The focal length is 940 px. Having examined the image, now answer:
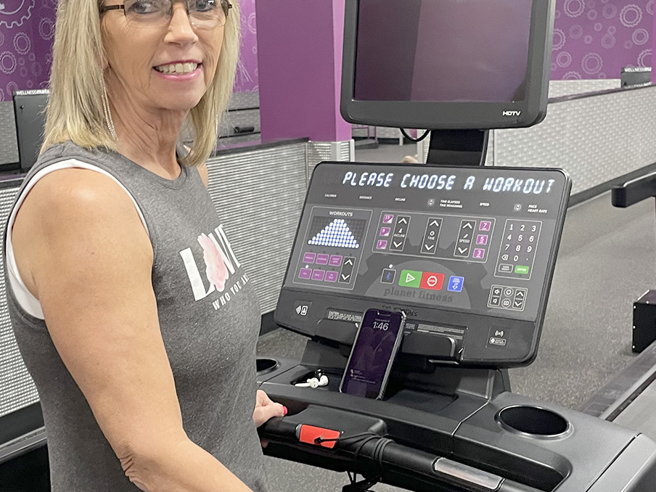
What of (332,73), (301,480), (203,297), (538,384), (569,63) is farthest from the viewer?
(569,63)

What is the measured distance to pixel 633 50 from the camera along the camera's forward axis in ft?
37.2

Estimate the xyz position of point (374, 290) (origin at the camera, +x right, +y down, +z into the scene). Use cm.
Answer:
(8, 8, 160)

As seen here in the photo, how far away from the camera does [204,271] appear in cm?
100

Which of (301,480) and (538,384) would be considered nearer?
(301,480)

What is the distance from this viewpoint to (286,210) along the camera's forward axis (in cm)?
443

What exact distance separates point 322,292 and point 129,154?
0.69m

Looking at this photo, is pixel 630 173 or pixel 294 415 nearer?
pixel 294 415

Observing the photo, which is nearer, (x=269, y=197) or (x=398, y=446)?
(x=398, y=446)

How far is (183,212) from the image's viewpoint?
102 cm

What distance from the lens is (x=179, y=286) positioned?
96cm

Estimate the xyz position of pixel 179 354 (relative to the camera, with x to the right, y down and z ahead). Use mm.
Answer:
(-154, 113, 963)

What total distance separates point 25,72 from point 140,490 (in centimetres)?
881

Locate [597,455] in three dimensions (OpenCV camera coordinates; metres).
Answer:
(0.34, 0.26, 1.17)

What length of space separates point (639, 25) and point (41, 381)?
37.2 ft

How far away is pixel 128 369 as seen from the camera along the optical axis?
86cm

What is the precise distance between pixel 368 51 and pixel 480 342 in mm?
637

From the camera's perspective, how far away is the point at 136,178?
97 cm

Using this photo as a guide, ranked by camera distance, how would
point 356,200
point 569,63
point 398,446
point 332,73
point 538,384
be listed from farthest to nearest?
point 569,63 → point 332,73 → point 538,384 → point 356,200 → point 398,446

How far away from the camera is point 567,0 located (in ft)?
37.8

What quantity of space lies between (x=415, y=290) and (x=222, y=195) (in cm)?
251

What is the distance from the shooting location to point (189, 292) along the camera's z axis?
970mm

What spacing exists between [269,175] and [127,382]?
347 centimetres
